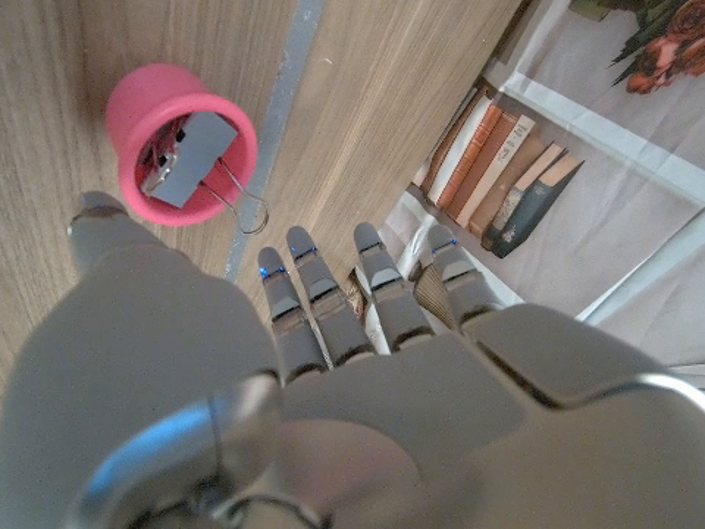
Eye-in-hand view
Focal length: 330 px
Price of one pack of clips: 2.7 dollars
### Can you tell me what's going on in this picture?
A grey robotic hand reaches over a wood-grain surface near a pink cup holding a binder clip, with a printed picture of books and flowers off to the right.

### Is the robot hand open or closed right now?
The robot hand is open, with its fingers extended.

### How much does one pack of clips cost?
2.7 dollars

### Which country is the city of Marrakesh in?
Marrakesh is in Morocco.

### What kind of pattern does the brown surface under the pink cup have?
Wood grain

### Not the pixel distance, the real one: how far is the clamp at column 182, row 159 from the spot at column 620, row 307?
Approx. 40.4 cm

